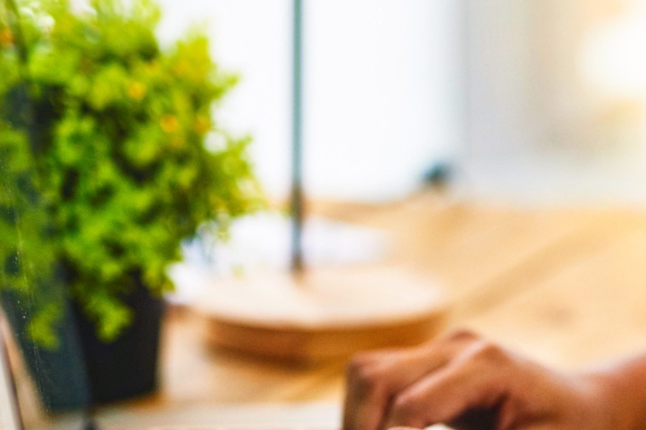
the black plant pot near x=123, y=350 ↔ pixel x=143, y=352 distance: 15 millimeters
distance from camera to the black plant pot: 985 millimeters
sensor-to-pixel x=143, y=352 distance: 998 millimeters
